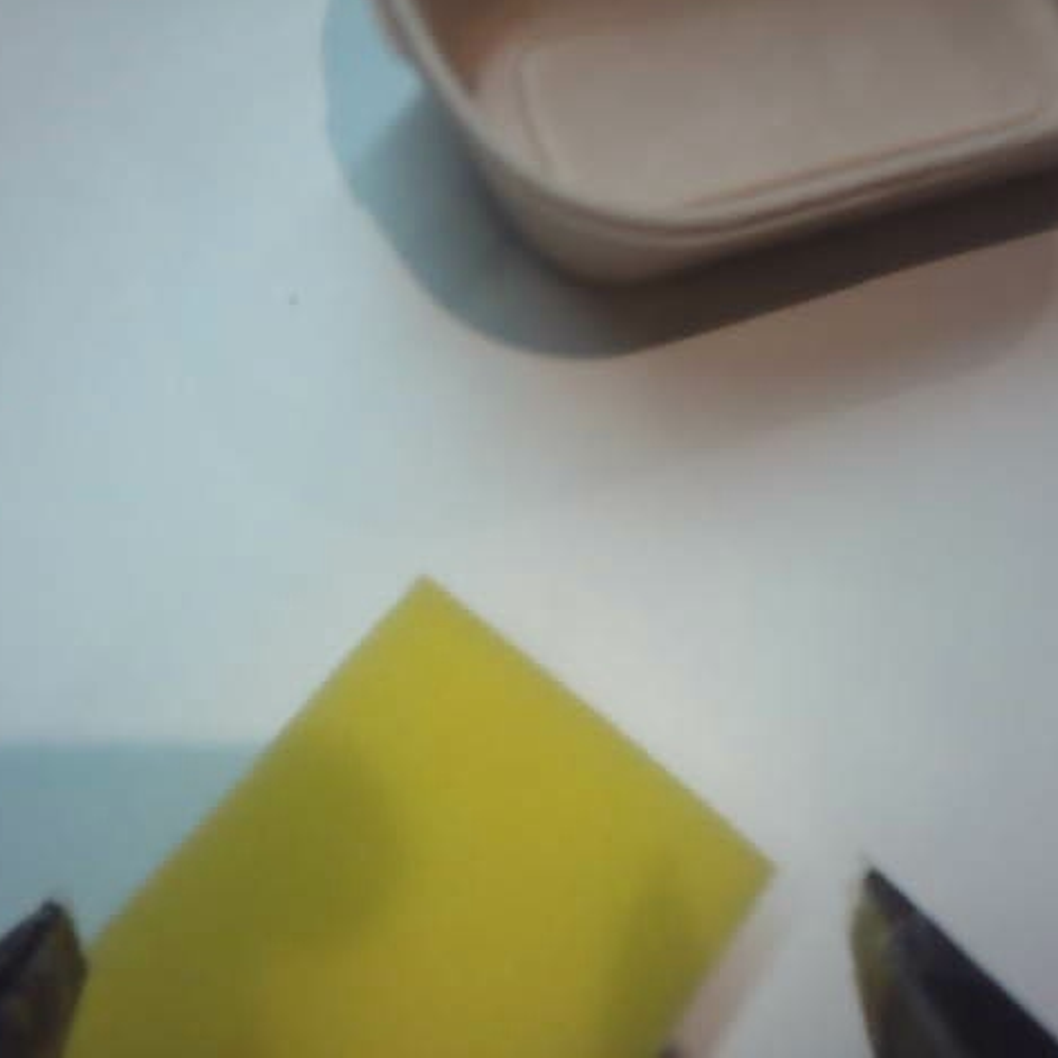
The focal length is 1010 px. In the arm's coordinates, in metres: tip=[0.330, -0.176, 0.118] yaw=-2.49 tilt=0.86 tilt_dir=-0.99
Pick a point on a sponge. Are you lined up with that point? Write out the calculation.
Sponge: pixel (431, 859)
Spot straight below the gripper: (461, 917)
Offset right in the image ≈ -0.005 m
Offset up in the image ≈ 0.007 m
Image right, in the arm's axes = (cos(yaw), sin(yaw)) = (cos(-2.49), sin(-2.49)) = (-0.795, -0.606)
Image up, in the arm's axes = (-sin(yaw), cos(yaw)) = (0.606, -0.795)
Move = offset right × image right + offset up × image up = -0.005 × (-0.795, -0.606) + 0.007 × (0.606, -0.795) = (0.008, -0.003) m
Target = tip + move = (0.330, -0.176) + (0.008, -0.003) = (0.338, -0.179) m
Length of the move = √(0.008² + (-0.003)²) = 0.009 m
Lined up (within 0.02 m)? 0.009 < 0.02, so yes
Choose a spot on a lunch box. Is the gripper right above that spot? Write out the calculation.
Lunch box: pixel (608, 238)
Spot straight below the gripper: (461, 917)
Offset right in the image ≈ 0.018 m
Offset up in the image ≈ 0.108 m
Image right, in the arm's axes = (cos(yaw), sin(yaw)) = (cos(-2.49), sin(-2.49)) = (-0.795, -0.606)
Image up, in the arm's axes = (-sin(yaw), cos(yaw)) = (0.606, -0.795)
Move = offset right × image right + offset up × image up = 0.018 × (-0.795, -0.606) + 0.108 × (0.606, -0.795) = (0.051, -0.097) m
Target = tip + move = (0.330, -0.176) + (0.051, -0.097) = (0.381, -0.273) m
Length of the move = √(0.051² + (-0.097)²) = 0.110 m
Lined up (within 0.02 m)? 0.110 ≥ 0.02, so no
